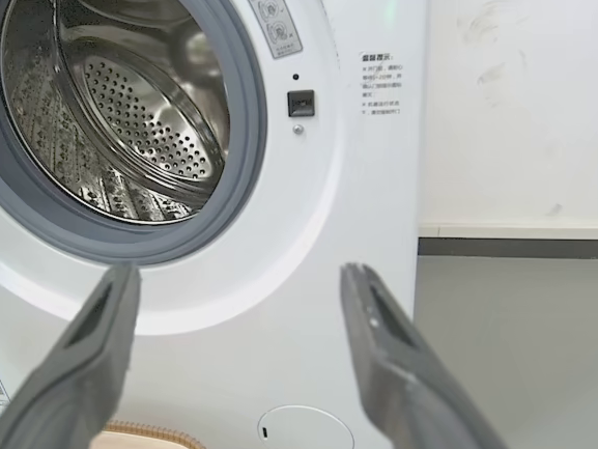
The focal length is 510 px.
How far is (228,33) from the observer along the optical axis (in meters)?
0.42

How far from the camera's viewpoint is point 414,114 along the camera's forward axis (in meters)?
0.41

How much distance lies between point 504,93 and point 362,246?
0.65 m

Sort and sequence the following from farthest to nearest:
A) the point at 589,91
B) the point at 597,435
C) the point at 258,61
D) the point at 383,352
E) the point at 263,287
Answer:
the point at 589,91, the point at 597,435, the point at 263,287, the point at 258,61, the point at 383,352

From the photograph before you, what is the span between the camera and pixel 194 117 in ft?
2.79

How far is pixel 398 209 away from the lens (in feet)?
1.47

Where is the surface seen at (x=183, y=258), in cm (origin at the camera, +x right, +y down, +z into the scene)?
(-12.2, 3.6, 53.1)

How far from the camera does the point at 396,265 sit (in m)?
0.47

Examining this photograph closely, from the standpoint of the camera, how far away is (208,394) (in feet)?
1.95

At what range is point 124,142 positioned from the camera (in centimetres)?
81.7

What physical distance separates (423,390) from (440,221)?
3.521 feet

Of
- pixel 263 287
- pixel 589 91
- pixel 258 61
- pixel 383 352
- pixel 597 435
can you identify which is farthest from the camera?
pixel 589 91

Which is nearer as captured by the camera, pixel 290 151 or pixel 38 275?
pixel 290 151

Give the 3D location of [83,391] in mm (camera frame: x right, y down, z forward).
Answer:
(-34, 27, 77)

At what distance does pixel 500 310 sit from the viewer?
96.1 cm

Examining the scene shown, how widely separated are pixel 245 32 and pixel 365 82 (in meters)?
0.11

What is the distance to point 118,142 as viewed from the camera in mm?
810

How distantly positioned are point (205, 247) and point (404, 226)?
19.8cm

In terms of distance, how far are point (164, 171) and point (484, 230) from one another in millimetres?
657

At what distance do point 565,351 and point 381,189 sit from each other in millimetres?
593

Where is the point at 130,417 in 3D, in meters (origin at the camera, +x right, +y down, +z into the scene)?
(-0.220, 0.252, 0.636)

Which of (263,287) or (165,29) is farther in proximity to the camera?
(165,29)
